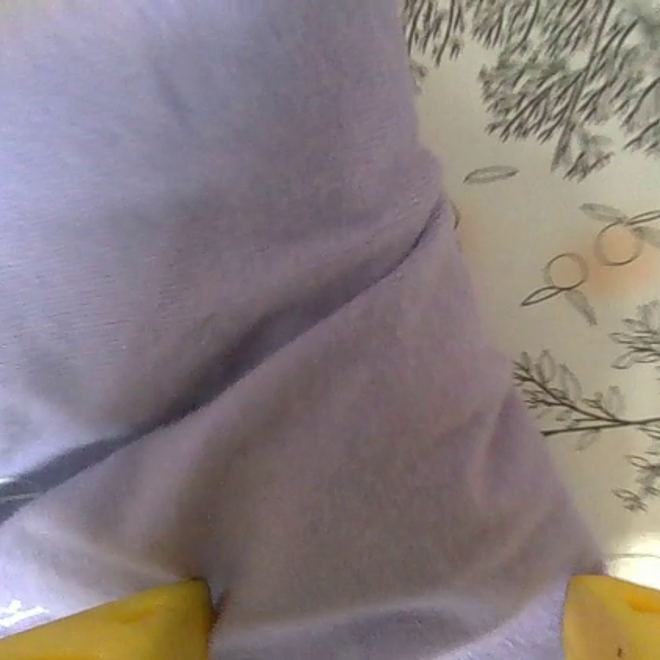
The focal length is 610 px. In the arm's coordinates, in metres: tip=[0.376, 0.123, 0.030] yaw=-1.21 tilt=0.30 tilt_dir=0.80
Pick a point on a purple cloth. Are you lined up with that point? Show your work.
Purple cloth: pixel (191, 235)
Where the gripper would land: (393, 588)
Offset right in the image ≈ -0.031 m
Offset up in the image ≈ 0.058 m
Image right, in the arm's axes = (cos(yaw), sin(yaw)) = (cos(-1.21), sin(-1.21)) = (0.353, -0.936)
Image up, in the arm's axes = (-sin(yaw), cos(yaw)) = (0.936, 0.353)
Move = offset right × image right + offset up × image up = -0.031 × (0.353, -0.936) + 0.058 × (0.936, 0.353) = (0.043, 0.049) m
Goal = tip + move = (0.376, 0.123) + (0.043, 0.049) = (0.419, 0.172) m
Length of the move = √(0.043² + 0.049²) = 0.065 m
Lined up (within 0.02 m)? 0.065 ≥ 0.02, so no
